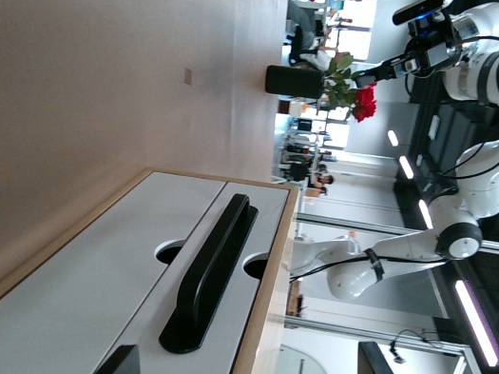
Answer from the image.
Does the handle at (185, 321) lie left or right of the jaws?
left
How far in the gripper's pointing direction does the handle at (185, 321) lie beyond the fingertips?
8.6 cm
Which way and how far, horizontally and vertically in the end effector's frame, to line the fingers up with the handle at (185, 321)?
left: 5.0 cm, then down: 2.1 cm
